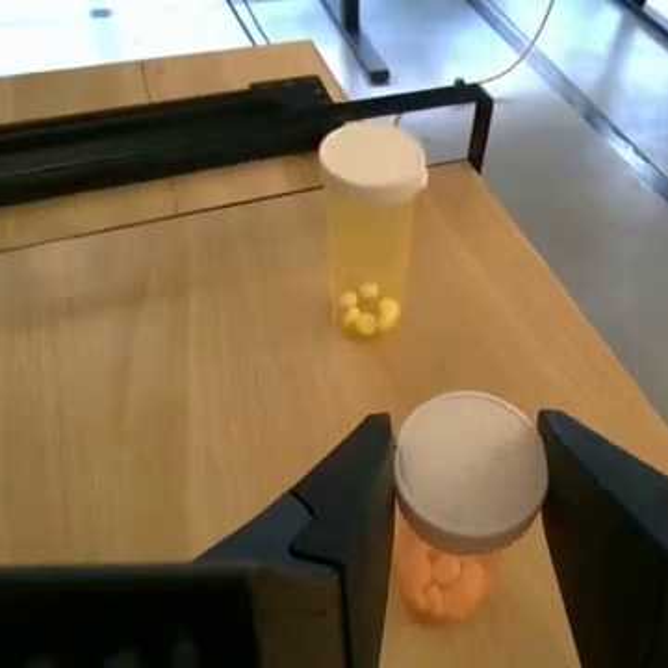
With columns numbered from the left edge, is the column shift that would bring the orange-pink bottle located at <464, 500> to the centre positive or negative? Negative.
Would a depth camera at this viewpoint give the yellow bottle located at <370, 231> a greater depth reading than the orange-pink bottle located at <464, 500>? Yes.
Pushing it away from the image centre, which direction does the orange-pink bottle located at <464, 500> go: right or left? Right.
